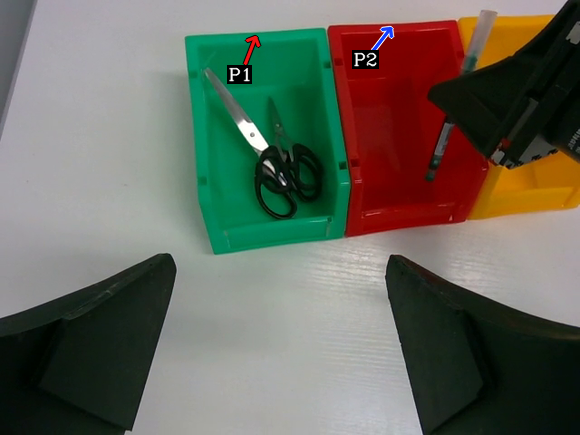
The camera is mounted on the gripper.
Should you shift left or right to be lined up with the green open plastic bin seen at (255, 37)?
left
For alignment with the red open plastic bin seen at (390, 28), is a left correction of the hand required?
no
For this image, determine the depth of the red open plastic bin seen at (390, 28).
~12.1in
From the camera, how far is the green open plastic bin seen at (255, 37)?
~11.7in
